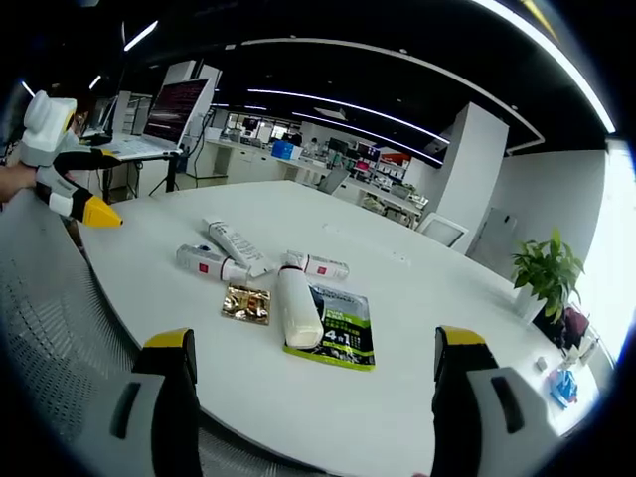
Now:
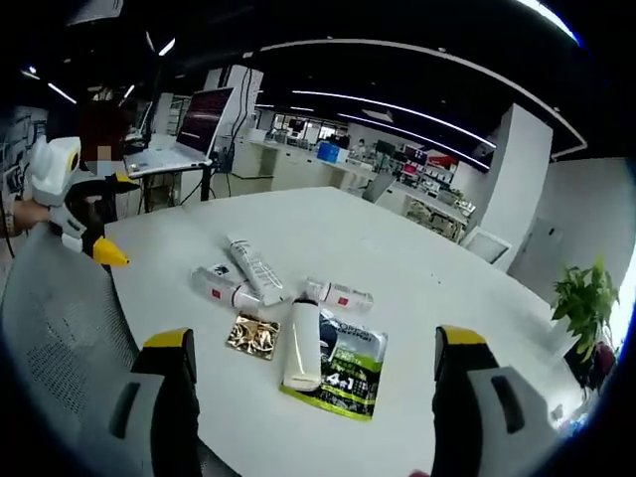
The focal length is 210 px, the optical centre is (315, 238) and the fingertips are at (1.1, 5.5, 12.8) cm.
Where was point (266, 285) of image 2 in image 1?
[250, 259]
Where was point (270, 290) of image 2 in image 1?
[255, 262]
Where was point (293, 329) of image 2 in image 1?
[287, 293]
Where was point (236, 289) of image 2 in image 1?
[222, 263]
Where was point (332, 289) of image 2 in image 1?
[310, 260]
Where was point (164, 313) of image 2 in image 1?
[150, 292]
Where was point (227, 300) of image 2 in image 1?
[214, 274]
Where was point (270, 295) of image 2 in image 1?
[256, 267]
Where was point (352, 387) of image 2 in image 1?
[349, 341]
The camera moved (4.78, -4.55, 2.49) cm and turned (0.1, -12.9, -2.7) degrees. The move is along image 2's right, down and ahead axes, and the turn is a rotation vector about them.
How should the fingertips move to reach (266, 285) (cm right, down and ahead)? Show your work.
Match in image 1: (250, 259)
Lens distortion: small
Without the rotation = (250, 259) rotated by (-0.1, 12.9, 2.7) degrees = (298, 257)
Parallax in x = 298 - 266 = 32 px
Pixels from centre = 298 - 315 = -17 px
Depth = (focal length * move right - pixels from centre * move ahead) / parallax = (210 * 4.78 - (-17) * 2.49) / 32 = (1003.8 - (-42.33)) / 32 = 1046.13 / 32 = 32.7 cm
Right of the camera: about -7.8 cm
Down from the camera: about 7.6 cm
Offset = (right, down, depth) - fingertips = (-7.8, 7.6, 32.7) - (1.1, 5.5, 12.8) = (-8.9, 2.1, 19.9) cm
Between the fingers? no
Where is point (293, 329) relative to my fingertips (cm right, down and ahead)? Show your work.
Match in image 1: (287, 293)
Lens distortion: too large to triangulate
Depth: about 24.6 cm
Right of the camera: about -2.8 cm
Down from the camera: about 11.5 cm
Offset = (right, down, depth) - fingertips = (-2.8, 11.5, 24.6) - (1.1, 5.5, 12.8) = (-3.9, 6.0, 11.8) cm
Between the fingers? no
